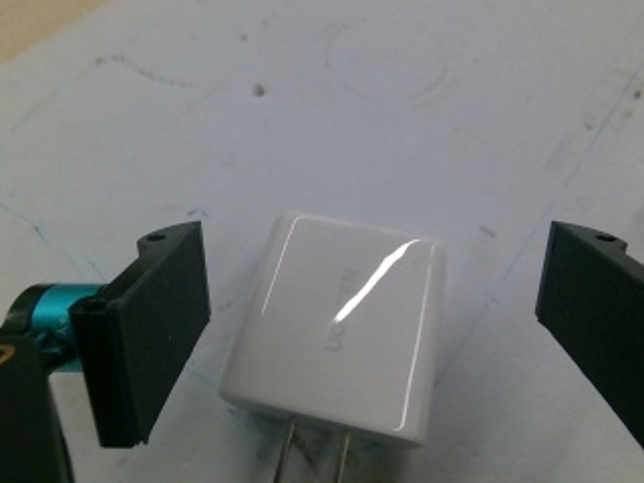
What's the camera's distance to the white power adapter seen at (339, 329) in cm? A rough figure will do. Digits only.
10

